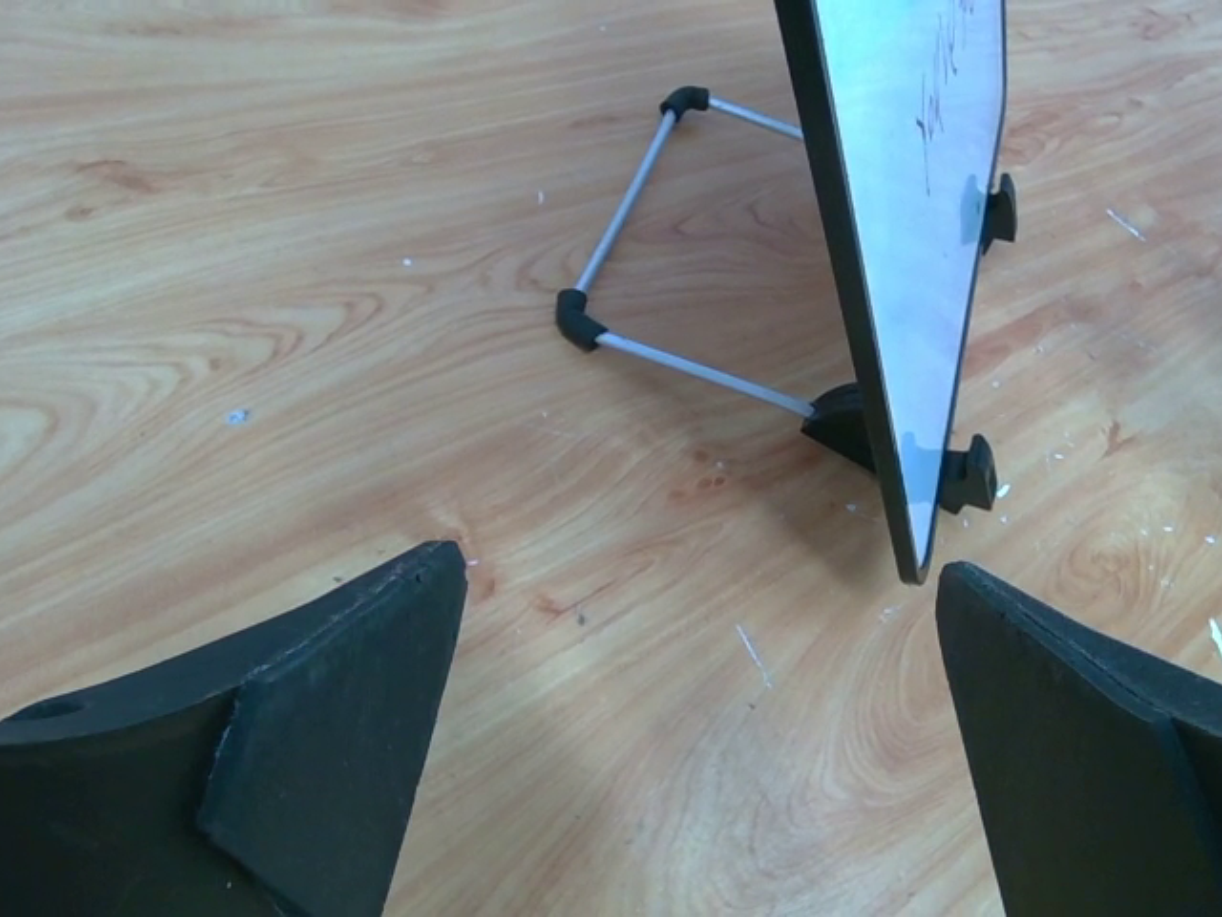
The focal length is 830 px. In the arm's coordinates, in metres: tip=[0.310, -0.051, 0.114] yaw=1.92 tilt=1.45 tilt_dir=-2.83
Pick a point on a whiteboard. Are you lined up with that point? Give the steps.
Whiteboard: pixel (898, 62)
Spot straight below the gripper: (608, 723)
Offset right in the image ≈ 0.035 m
Offset up in the image ≈ 0.114 m
Image right, in the arm's axes = (cos(yaw), sin(yaw)) = (cos(1.92), sin(1.92)) = (-0.342, 0.940)
Image up, in the arm's axes = (-sin(yaw), cos(yaw)) = (-0.940, -0.342)
Move = offset right × image right + offset up × image up = 0.035 × (-0.342, 0.940) + 0.114 × (-0.940, -0.342) = (-0.119, -0.006) m
New position = tip + move = (0.310, -0.051) + (-0.119, -0.006) = (0.191, -0.057) m
Distance to move = √((-0.119)² + (-0.006)²) = 0.119 m
Lined up (within 0.02 m)? 0.119 ≥ 0.02, so no
